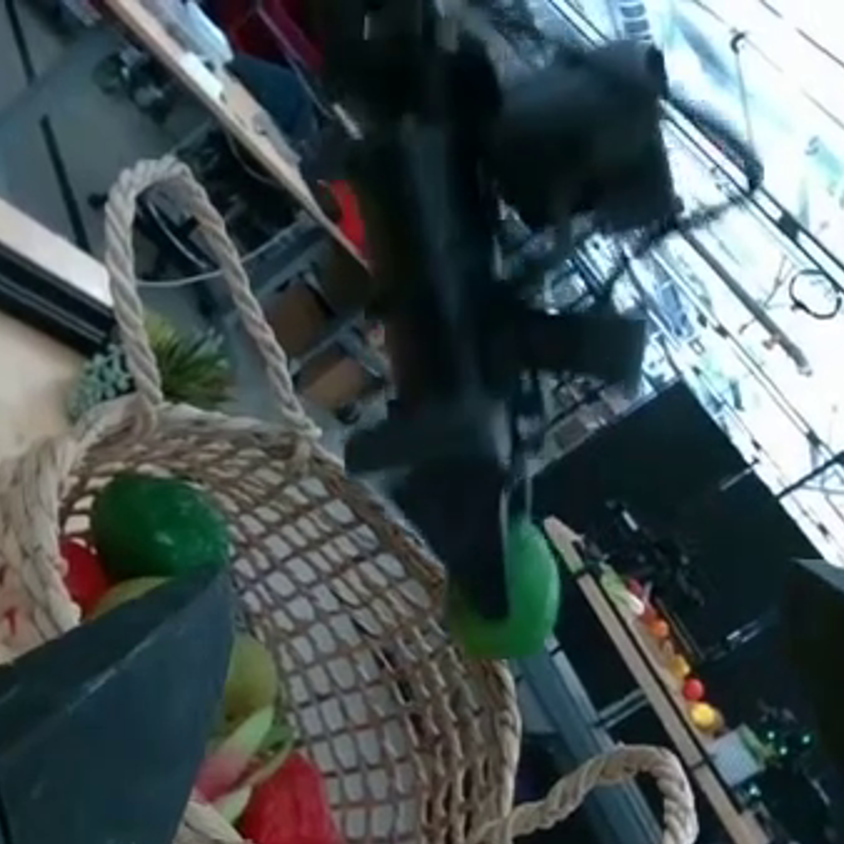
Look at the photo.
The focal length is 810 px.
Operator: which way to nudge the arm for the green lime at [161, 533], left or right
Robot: For the green lime at [161, 533], it's left.
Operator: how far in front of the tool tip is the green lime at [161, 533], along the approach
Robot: Close to 0.309 meters.
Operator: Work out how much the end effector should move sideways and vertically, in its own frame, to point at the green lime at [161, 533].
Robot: It's 0.160 meters left and 0.143 meters down.
